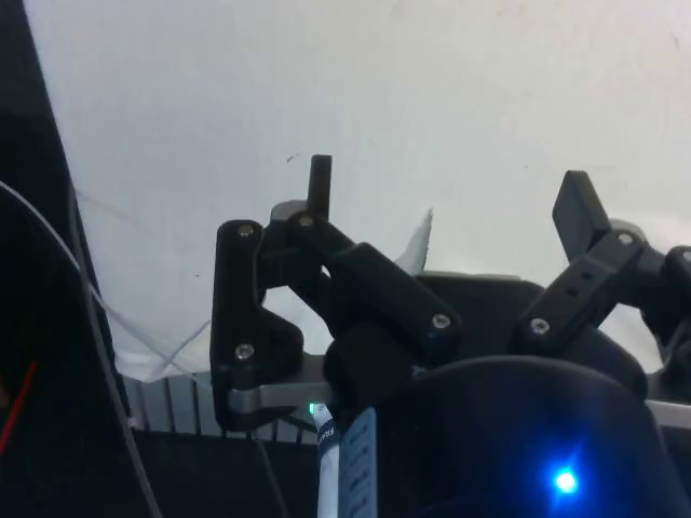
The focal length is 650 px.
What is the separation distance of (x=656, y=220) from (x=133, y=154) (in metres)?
0.525

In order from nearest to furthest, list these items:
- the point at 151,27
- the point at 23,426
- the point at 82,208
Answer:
the point at 151,27 → the point at 82,208 → the point at 23,426

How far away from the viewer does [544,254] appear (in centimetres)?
70.8

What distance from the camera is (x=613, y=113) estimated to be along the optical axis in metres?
0.584

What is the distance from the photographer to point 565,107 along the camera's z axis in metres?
0.581

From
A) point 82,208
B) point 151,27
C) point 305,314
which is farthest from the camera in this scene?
point 305,314

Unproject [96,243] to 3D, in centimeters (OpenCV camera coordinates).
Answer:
(-27.9, -3.0, 73.4)

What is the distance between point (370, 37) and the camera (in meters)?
0.544

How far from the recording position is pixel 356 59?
559mm

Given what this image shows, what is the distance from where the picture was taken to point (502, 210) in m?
0.669

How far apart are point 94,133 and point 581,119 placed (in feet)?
1.477

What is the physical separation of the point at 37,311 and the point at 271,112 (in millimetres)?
1213

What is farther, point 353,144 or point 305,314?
point 305,314

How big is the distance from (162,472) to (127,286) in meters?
0.406

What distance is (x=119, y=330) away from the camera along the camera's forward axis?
843 mm

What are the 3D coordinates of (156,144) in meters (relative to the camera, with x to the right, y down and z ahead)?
(-0.184, -0.121, 0.633)

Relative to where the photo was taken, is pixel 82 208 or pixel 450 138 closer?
pixel 450 138

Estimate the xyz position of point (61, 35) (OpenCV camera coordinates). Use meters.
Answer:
(-0.241, -0.199, 0.558)

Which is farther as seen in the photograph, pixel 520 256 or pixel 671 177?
pixel 520 256

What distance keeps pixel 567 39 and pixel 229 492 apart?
85.1cm

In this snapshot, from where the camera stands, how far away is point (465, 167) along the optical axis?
63.3 cm

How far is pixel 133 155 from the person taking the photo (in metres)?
0.645

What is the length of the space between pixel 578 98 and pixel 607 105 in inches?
1.06
